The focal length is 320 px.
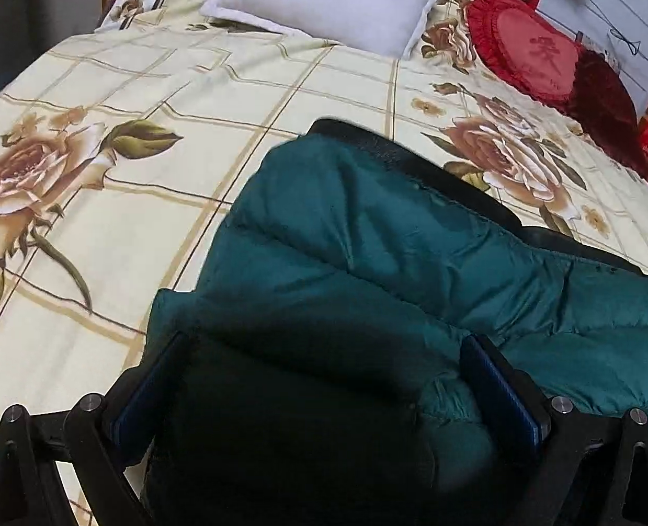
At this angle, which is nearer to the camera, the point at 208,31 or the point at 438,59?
the point at 208,31

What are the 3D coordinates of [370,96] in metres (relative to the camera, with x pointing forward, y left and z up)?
(0.332, -0.053, 0.190)

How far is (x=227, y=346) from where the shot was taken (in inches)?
4.55

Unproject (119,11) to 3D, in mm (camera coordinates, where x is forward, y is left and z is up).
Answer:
(441, 461, 553)

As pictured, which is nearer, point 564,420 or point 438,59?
point 564,420

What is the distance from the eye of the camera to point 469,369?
0.105 metres

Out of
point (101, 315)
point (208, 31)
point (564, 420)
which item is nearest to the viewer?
point (564, 420)

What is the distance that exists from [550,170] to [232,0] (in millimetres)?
592

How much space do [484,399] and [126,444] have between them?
0.107 metres

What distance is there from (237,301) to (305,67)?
1.152 feet

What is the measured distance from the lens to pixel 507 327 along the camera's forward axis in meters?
0.143

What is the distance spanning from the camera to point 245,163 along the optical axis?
0.741 ft

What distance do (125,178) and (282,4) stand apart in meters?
0.462

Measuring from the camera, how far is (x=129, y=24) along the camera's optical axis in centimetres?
44.1

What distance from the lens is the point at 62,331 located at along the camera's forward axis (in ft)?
0.419

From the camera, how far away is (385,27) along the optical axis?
18.08 inches

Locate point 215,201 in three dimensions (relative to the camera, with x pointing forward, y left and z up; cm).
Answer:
(19.9, 7.1, 4.0)

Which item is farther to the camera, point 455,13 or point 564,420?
point 455,13

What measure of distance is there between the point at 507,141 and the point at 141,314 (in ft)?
1.393

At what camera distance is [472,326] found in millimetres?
142

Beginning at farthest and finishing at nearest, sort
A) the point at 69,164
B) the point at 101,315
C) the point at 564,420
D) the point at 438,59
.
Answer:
the point at 438,59, the point at 69,164, the point at 101,315, the point at 564,420

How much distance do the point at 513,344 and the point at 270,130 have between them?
239mm

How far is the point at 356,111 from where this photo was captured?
0.305 meters
